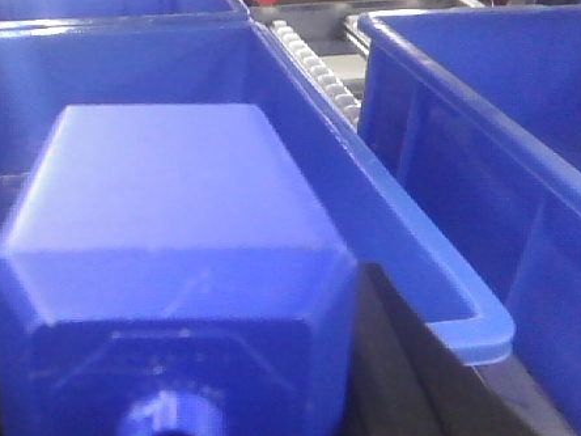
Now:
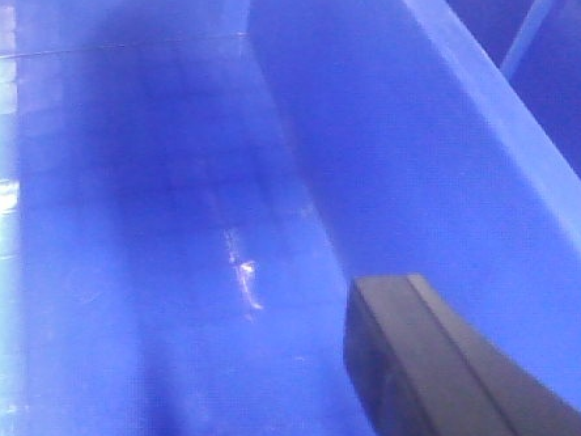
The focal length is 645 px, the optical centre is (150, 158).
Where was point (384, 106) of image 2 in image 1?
[307, 168]
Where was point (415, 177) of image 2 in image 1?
[323, 201]
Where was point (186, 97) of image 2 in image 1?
hidden
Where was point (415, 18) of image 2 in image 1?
[315, 115]
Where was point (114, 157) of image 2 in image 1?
hidden
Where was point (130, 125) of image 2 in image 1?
hidden
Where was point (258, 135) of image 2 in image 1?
hidden
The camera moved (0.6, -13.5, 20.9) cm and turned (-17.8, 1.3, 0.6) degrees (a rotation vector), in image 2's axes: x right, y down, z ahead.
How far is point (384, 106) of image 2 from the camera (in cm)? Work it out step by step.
Match in image 1: (307, 168)
Lens distortion: small
Corrected for the turn = (307, 168) rotated by (17.8, -1.3, -0.6) degrees = (297, -39)
Parallax in y = -39 - 106 = -145 px
Pixels from centre = -39 - 158 = -197 px
Depth = (focal length × move down - pixels from centre × move ahead) / parallax = (645 × (-13.5) - (-197) × 20.9) / (-145) = (-8707.5 - (-4117.3)) / (-145) = -4590.2 / (-145) = 31.7 cm
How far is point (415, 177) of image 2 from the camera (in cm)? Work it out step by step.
Match in image 1: (323, 201)
Lens distortion: small
Corrected for the turn = (323, 201) rotated by (17.8, -1.3, -0.6) degrees = (311, -4)
Parallax in y = -4 - 177 = -181 px
Pixels from centre = -4 - 158 = -162 px
Depth = (focal length × move down - pixels from centre × move ahead) / parallax = (645 × (-13.5) - (-162) × 20.9) / (-181) = (-8707.5 - (-3385.8)) / (-181) = -5321.7 / (-181) = 29.4 cm
